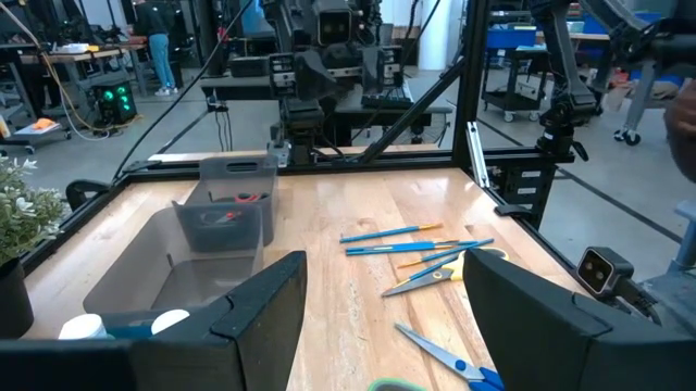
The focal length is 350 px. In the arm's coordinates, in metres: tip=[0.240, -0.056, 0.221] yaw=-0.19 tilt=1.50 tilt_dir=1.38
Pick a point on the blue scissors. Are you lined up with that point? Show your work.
Blue scissors: pixel (486, 375)
Where the gripper would land if lowered straight down: below the image
Error right in the image ~ 0.116 m
Error up in the image ~ 0.136 m
Image right, in the arm's axes = (cos(yaw), sin(yaw)) = (cos(-0.19), sin(-0.19)) = (0.982, -0.189)
Image up, in the arm's axes = (-sin(yaw), cos(yaw)) = (0.189, 0.982)
Move = error right * image right + error up * image up = 0.116 * (0.982, -0.189) + 0.136 * (0.189, 0.982) = (0.140, 0.112) m
Target = tip + move = (0.240, -0.056) + (0.140, 0.112) = (0.380, 0.056) m
Distance to move = sqrt(0.140**2 + 0.112**2) = 0.179 m
Lined up (within 0.02 m)? 0.179 >= 0.02, so no
